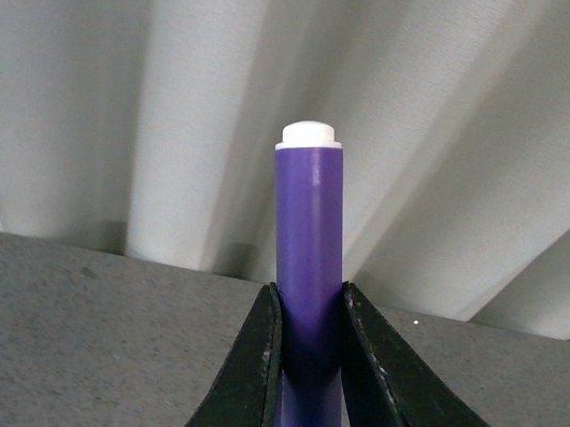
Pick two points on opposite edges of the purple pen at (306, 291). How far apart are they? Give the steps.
Real size ≈ 1.2 cm
Edges: (280, 291), (339, 292)
Size in pixels = √((339 - 280)² + (292 - 291)²) = 59 px
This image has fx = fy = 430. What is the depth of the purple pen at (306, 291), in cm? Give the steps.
Distance = focal length × real size / size in pixels = 430 × 1.2 / 59 = 8.7 cm
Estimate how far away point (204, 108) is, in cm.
29.6
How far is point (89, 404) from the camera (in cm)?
30.2
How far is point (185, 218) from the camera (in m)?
0.372
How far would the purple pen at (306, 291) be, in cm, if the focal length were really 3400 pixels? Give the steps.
Distance = focal length × real size / size in pixels = 3400 × 1.2 / 59 = 69.2 cm
